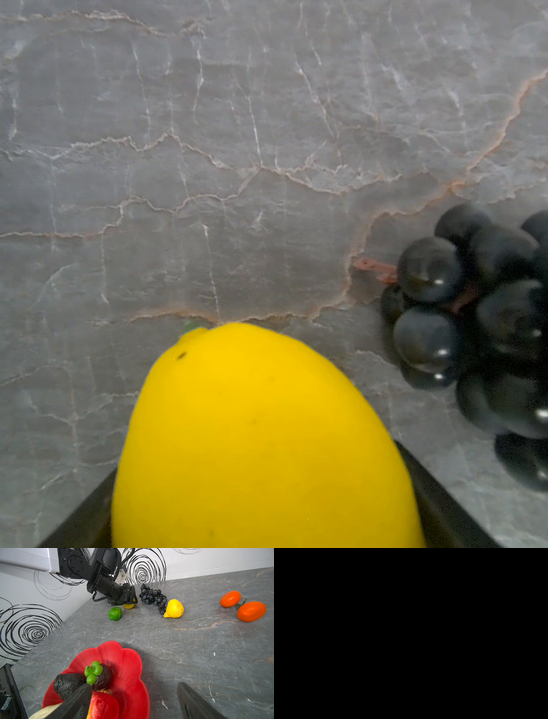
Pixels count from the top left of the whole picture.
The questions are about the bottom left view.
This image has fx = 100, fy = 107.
Measured from the camera, the spot at (178, 690) is 0.093 meters away.
Out of the spot at (56, 601) and the spot at (233, 640), closest to the camera is the spot at (233, 640).
The range from the camera to the red fruit bowl at (127, 660) is 0.239 meters.
The real-world distance between the red fruit bowl at (127, 660) and the spot at (32, 679) is approximately 0.395 meters.
The spot at (44, 643) sits 0.519 meters from the camera.
The distance from the camera to the spot at (222, 710) comes out to 0.157 meters.
